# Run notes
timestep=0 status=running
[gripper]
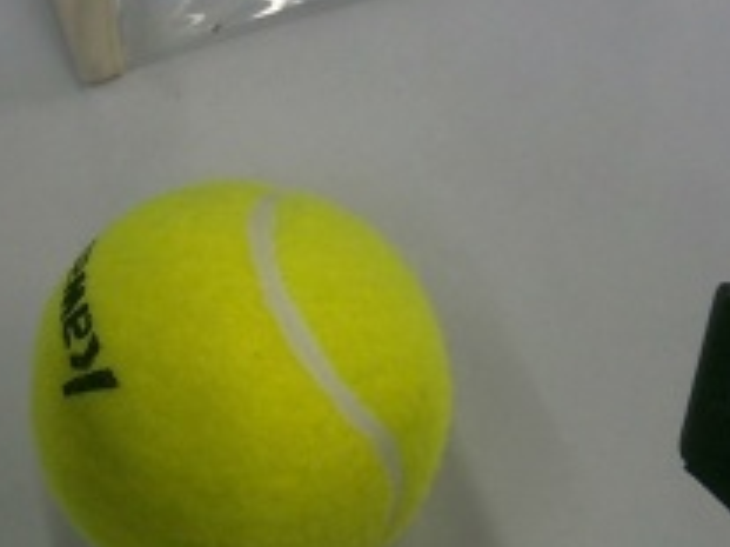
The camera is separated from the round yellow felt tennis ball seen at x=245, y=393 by 9.3 cm.
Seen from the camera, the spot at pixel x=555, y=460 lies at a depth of 15.8 cm.
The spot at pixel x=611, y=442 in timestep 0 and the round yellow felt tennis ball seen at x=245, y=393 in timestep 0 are 9.5 cm apart.
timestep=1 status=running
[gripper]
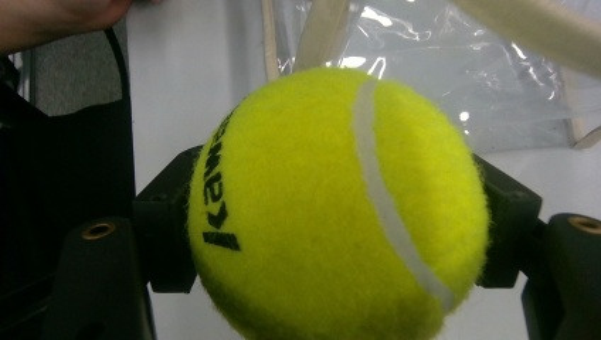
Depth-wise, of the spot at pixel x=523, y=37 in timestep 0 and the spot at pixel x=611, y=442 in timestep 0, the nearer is the spot at pixel x=611, y=442 in timestep 0.
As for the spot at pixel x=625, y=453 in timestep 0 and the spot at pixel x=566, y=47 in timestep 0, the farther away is the spot at pixel x=566, y=47 in timestep 0.
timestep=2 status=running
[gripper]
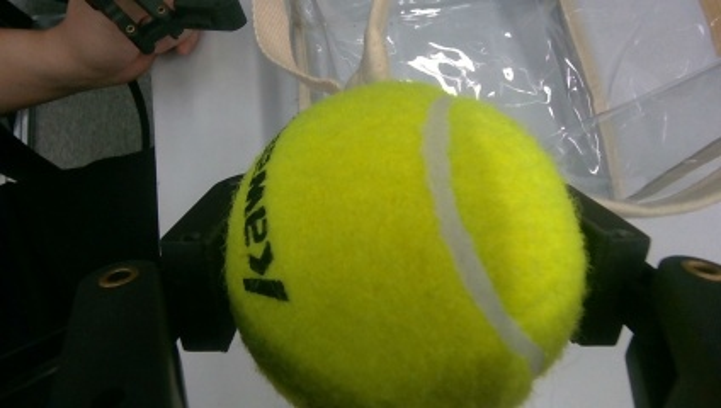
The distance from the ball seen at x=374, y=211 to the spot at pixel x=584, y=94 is 32.9 cm.
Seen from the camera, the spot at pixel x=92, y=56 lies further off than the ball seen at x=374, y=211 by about 23.5 cm.
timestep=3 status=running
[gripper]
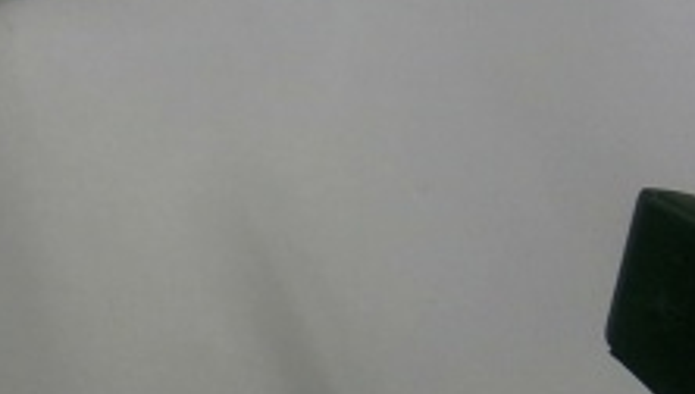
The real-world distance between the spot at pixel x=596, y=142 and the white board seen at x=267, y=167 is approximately 10.5 cm.
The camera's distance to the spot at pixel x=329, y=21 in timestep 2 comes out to 34.7 cm.
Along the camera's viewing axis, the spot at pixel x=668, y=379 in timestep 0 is 16.7 cm out.
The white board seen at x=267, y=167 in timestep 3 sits 21.1 cm from the camera.
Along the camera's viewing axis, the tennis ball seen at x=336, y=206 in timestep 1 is 5.6 cm out.
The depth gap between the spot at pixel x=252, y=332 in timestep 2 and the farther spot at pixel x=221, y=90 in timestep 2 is 27.5 cm.
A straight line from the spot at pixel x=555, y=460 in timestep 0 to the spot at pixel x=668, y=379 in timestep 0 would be 3.0 cm long.
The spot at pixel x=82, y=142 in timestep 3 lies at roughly 20.4 cm from the camera.
